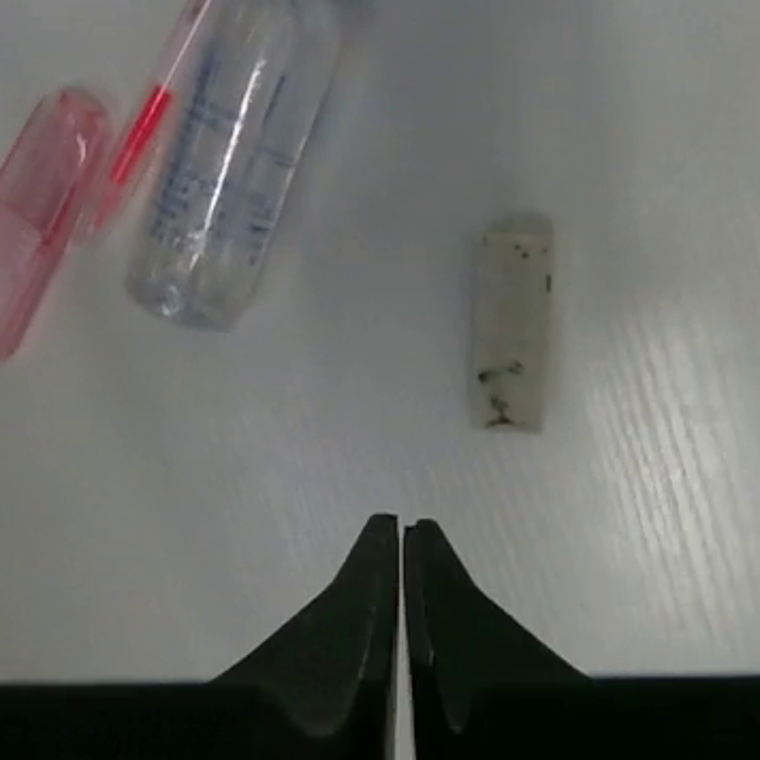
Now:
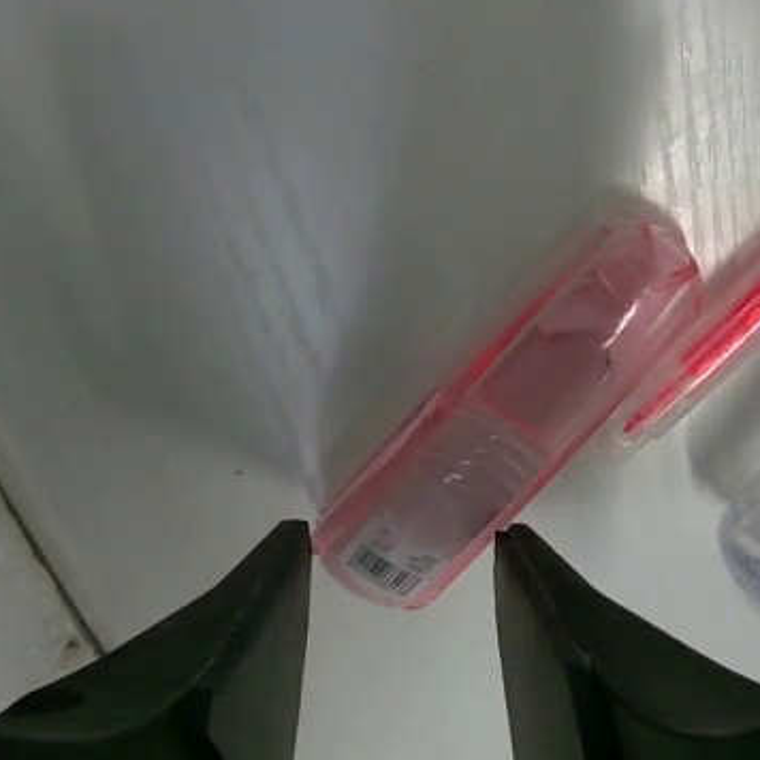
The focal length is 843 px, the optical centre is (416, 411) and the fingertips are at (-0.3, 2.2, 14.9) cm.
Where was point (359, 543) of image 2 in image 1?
out of view
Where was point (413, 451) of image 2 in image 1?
out of view
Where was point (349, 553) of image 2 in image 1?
out of view
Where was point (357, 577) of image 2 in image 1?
out of view
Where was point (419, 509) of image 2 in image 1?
out of view
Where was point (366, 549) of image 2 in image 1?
out of view
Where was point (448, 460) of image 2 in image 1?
out of view
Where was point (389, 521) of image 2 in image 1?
out of view
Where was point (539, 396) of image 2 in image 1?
[30, 197]
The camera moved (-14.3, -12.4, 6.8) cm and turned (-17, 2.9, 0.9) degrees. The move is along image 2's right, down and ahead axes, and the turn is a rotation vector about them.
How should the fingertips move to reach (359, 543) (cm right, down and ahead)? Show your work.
In image 1: out of view, so can't triangulate
Depth by eye ≈ 15.4 cm
Right of the camera = (x - centre x) * depth / focal length = (359 - 416) * 15.4 / 843 = -1.0 cm
Down from the camera = (y - centre y) * depth / focal length = (543 - 411) * 15.4 / 843 = 2.4 cm
From the fingertips = (right, down, depth) - fingertips = (-1.0, 2.4, 15.4) - (-0.3, 2.2, 14.9) = (-0.7, 0.2, 0.5) cm
Is that point where the fingertips would close? yes
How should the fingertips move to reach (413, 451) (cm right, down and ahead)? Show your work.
In image 1: out of view, so can't triangulate
Depth by eye ≈ 14.4 cm
Right of the camera = (x - centre x) * depth / focal length = (413 - 416) * 14.4 / 843 = -0.1 cm
Down from the camera = (y - centre y) * depth / focal length = (451 - 411) * 14.4 / 843 = 0.7 cm
From the fingertips = (right, down, depth) - fingertips = (-0.1, 0.7, 14.4) - (-0.3, 2.2, 14.9) = (0.2, -1.5, -0.5) cm
Is that point where the fingertips would close? maybe
